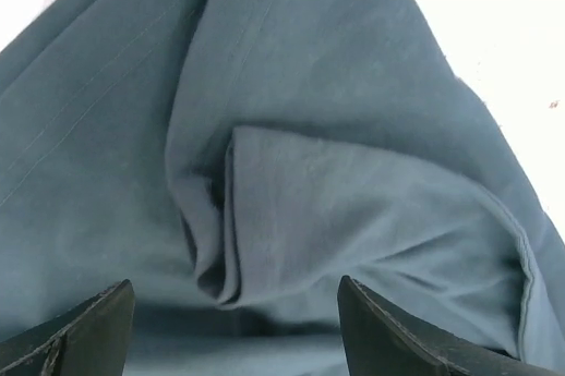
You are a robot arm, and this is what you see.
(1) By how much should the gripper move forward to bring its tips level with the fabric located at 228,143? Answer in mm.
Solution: 59
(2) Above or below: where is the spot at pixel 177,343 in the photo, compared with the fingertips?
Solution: below
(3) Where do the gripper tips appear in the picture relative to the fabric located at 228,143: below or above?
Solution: below
